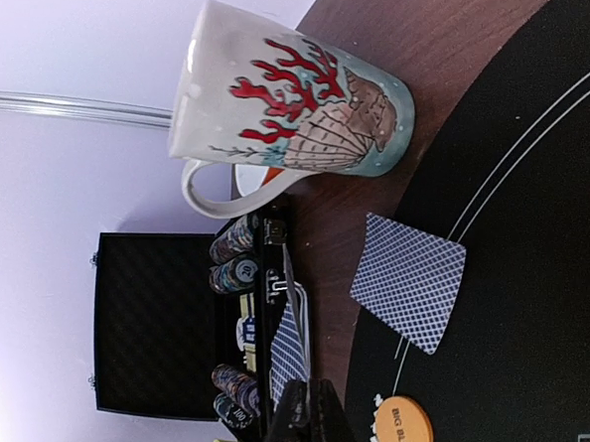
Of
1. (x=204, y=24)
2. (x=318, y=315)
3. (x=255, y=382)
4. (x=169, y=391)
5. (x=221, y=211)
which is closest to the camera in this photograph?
(x=204, y=24)

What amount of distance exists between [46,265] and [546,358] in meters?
0.651

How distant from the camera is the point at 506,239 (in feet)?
0.441

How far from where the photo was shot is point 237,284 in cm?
38.5

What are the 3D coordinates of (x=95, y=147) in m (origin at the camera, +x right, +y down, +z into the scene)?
(-0.383, -0.138, 0.561)

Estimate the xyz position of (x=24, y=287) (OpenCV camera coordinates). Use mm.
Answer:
(-467, 117, 446)

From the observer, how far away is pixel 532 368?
0.365ft

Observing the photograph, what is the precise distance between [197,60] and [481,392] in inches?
8.06

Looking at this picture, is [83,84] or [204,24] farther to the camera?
[83,84]

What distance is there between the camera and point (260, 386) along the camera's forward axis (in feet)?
0.972

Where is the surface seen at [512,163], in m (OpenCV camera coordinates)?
(0.101, -0.026, 0.133)

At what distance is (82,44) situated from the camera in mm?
402

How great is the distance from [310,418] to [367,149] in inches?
6.10

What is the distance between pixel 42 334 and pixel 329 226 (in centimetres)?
52.2

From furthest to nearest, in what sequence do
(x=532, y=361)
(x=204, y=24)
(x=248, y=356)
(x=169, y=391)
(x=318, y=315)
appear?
(x=169, y=391) → (x=248, y=356) → (x=318, y=315) → (x=204, y=24) → (x=532, y=361)

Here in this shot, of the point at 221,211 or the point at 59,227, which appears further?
the point at 59,227

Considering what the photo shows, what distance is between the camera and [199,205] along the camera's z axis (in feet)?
0.737

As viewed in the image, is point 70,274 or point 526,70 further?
point 70,274

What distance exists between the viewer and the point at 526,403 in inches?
4.30

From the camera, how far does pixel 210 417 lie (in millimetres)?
448

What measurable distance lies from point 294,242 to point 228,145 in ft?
0.623

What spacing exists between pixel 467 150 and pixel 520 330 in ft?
0.308

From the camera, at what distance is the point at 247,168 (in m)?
0.352
